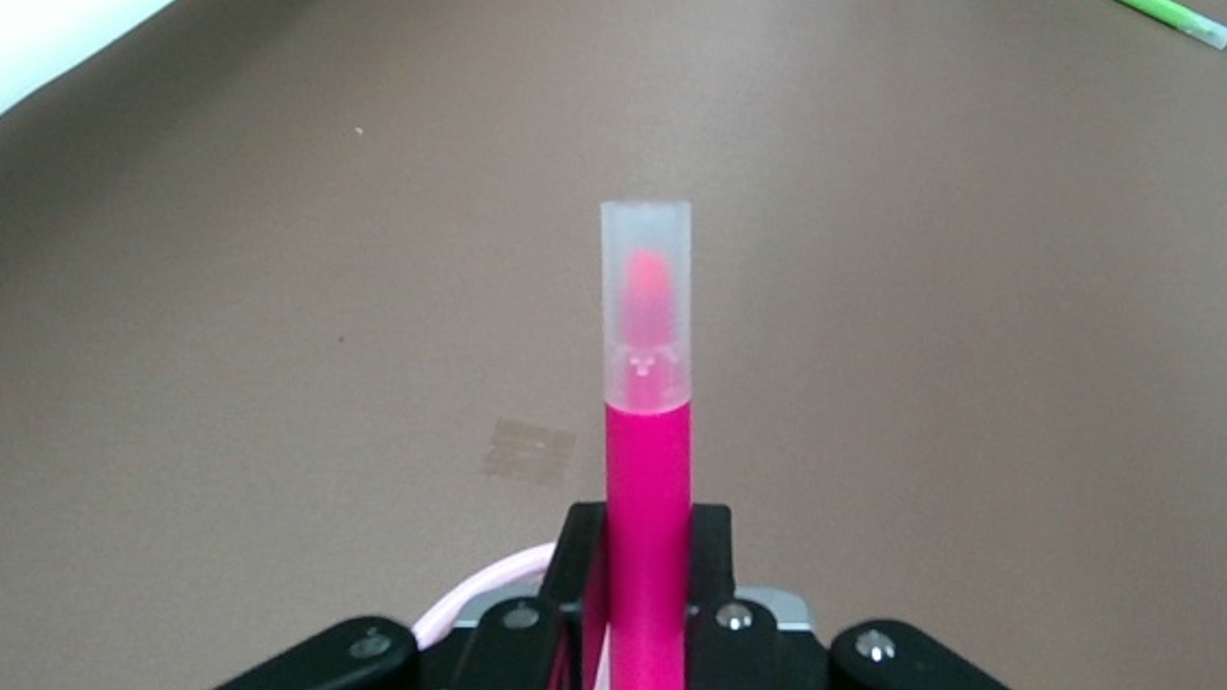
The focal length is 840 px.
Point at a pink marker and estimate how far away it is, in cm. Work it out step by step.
Position in the image: (645, 241)
Endpoints: (606, 475), (688, 474)
Apparent size = sqrt((688 - 606)^2 + (475 - 474)^2) = 82 px
Real size ≈ 1.5 cm
Depth = focal length * real size / apparent size = 840 * 1.5 / 82 = 15.4 cm
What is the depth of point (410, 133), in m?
0.409
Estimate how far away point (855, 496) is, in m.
0.304
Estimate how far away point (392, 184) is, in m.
0.382
